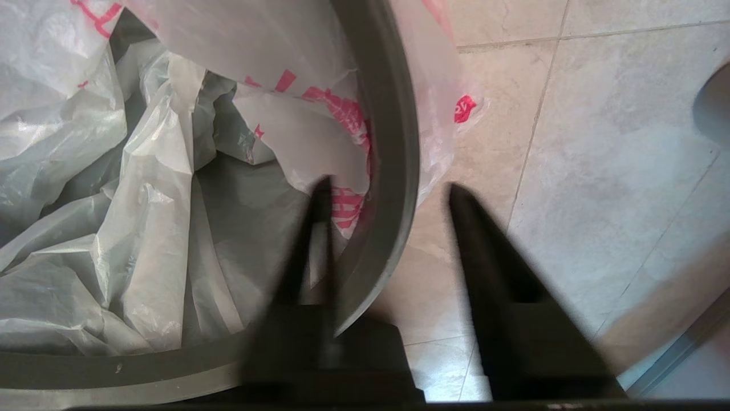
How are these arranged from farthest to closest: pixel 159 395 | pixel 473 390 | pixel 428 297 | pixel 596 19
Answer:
pixel 473 390 > pixel 428 297 > pixel 596 19 > pixel 159 395

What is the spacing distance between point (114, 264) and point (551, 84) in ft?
1.485

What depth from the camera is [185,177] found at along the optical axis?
20.3 cm

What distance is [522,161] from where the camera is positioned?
1.625ft

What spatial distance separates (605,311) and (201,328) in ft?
2.811

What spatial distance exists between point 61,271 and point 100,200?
0.039 metres

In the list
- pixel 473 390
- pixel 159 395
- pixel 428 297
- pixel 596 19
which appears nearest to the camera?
pixel 159 395

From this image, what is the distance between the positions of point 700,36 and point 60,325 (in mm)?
623

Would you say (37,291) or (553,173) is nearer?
(37,291)

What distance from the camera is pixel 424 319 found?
71.0cm

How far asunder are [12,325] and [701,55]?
653 mm

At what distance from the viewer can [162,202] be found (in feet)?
0.649

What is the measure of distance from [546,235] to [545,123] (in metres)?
0.218

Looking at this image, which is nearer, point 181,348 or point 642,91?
point 181,348

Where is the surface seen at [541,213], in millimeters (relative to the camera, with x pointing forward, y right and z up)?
(565, 268, -11)

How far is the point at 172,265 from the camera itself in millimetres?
197

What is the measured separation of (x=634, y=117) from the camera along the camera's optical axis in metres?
0.472

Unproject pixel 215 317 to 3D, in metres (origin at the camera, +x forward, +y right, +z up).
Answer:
(0.192, -0.080, -0.058)

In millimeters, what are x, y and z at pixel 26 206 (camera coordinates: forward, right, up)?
(185, -173, -1)

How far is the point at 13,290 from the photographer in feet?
0.566

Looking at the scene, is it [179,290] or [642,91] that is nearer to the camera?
[179,290]

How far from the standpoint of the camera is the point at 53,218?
18.3 cm

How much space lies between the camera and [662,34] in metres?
0.404
